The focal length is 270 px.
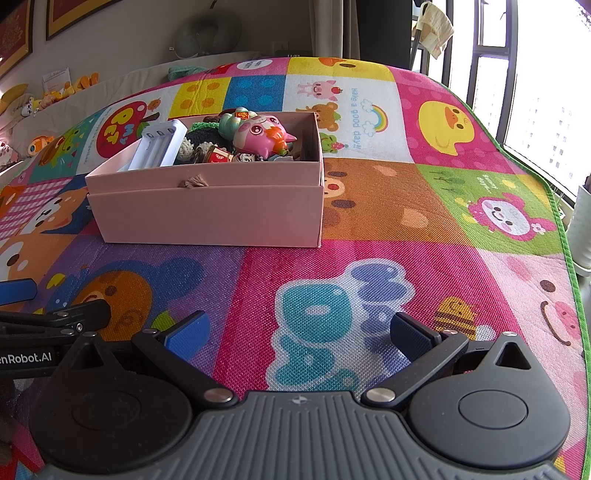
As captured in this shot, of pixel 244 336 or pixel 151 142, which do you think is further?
pixel 151 142

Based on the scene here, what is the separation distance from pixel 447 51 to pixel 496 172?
3.535 meters

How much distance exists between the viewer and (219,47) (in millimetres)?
940

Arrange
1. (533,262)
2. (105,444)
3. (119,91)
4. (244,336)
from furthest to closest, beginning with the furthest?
1. (119,91)
2. (533,262)
3. (244,336)
4. (105,444)

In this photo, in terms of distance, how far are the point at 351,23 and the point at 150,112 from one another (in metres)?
0.666

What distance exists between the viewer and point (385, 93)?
1.353ft

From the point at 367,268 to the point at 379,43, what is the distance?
978mm

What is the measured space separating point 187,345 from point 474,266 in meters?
0.217

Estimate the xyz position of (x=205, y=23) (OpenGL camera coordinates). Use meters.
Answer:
(-0.432, 1.049, -0.898)

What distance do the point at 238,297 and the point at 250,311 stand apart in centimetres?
1.4

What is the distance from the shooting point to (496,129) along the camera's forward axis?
2.008 meters

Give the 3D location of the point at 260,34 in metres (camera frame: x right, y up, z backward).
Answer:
(-0.182, 1.002, -0.989)

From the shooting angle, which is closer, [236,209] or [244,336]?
[244,336]

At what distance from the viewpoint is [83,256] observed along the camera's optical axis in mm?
202

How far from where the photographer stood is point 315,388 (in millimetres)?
126

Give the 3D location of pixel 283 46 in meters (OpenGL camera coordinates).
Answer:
(-0.074, 0.939, -1.021)

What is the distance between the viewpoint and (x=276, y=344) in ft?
0.482

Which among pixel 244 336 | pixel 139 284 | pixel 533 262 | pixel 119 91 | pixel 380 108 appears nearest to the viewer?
pixel 244 336

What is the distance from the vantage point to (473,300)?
0.169 m

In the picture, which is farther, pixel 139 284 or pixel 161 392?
pixel 139 284

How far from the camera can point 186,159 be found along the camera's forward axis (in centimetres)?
22.5

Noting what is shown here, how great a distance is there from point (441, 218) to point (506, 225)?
0.097 meters

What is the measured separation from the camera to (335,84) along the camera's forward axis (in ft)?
1.371
